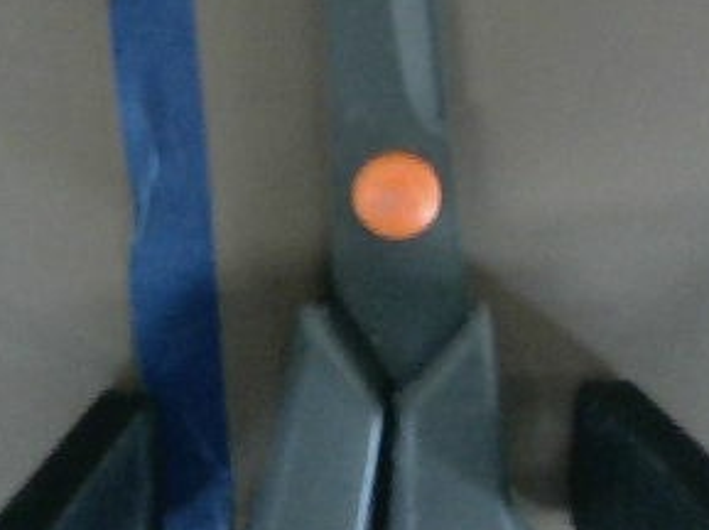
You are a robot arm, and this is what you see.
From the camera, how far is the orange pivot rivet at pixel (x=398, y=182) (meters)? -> 0.130 meters, roughly.
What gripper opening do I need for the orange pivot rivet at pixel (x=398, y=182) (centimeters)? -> Best guess: 1.0 centimeters.
